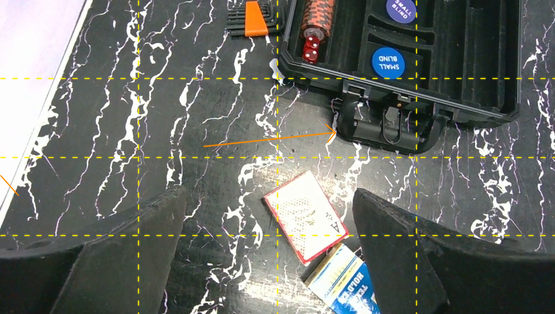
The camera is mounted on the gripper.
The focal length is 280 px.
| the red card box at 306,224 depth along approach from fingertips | 7.1cm |
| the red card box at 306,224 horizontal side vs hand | Right |
